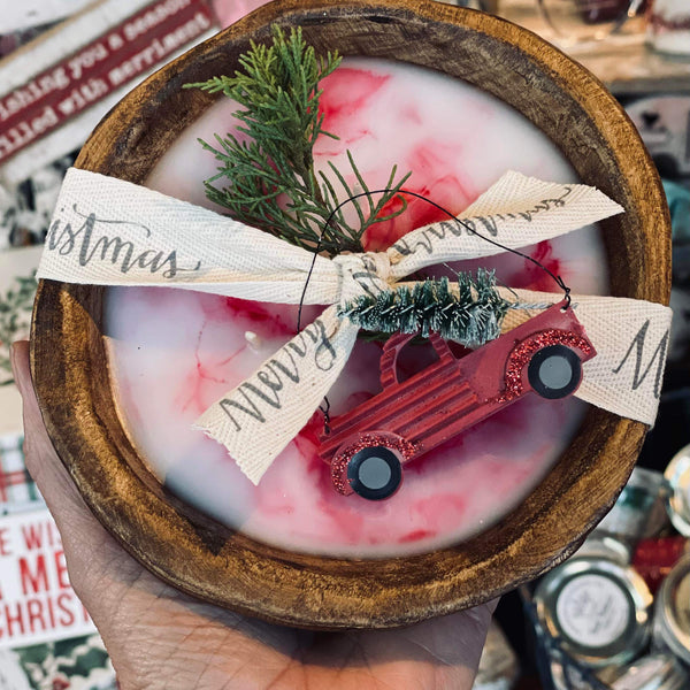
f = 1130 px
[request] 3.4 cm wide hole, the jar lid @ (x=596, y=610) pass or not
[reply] No
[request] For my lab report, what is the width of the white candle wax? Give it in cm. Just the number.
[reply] 15.1
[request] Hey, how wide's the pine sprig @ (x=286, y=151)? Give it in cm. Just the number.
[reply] 4.0
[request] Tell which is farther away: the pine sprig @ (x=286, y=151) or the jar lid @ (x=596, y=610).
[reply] jar lid
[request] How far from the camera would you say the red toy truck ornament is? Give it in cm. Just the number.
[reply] 32.4
